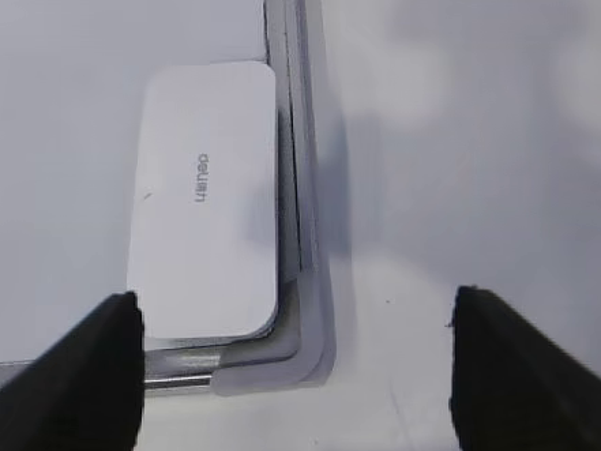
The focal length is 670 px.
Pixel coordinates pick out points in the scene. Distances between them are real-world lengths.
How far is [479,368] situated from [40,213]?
27.7 centimetres

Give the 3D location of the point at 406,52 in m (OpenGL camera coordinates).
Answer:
(0.057, 0.093, -0.356)

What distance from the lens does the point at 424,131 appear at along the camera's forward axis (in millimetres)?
336

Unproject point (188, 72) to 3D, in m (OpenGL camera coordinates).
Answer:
(-0.054, 0.074, -0.321)

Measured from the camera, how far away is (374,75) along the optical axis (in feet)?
1.156

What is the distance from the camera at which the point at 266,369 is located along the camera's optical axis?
280 mm

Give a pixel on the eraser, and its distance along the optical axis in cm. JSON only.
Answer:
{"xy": [206, 202], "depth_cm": 28.5}

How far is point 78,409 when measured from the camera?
0.090m

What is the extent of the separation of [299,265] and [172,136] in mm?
81

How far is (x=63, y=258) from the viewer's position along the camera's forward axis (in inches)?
12.66

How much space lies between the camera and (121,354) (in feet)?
0.350

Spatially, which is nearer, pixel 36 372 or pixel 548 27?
pixel 36 372

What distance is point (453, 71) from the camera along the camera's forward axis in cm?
34.8

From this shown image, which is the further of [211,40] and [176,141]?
[211,40]

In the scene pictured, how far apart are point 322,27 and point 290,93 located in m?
0.053

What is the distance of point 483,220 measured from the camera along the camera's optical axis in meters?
0.315

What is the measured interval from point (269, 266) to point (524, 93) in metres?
0.165

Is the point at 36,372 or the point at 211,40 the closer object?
the point at 36,372
